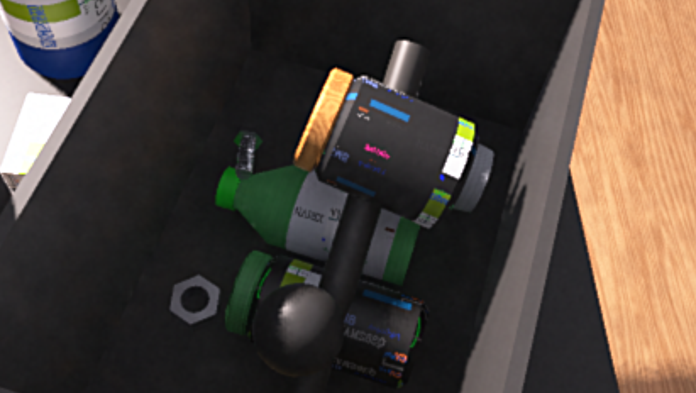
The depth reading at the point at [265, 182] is 62.8 cm.
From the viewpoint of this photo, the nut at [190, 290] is 63.1 cm away.
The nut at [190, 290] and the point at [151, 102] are 15.0 cm apart.
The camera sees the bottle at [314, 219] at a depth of 61.2 cm.
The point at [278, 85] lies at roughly 73.3 cm from the camera.
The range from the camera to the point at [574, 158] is 175.1 cm.
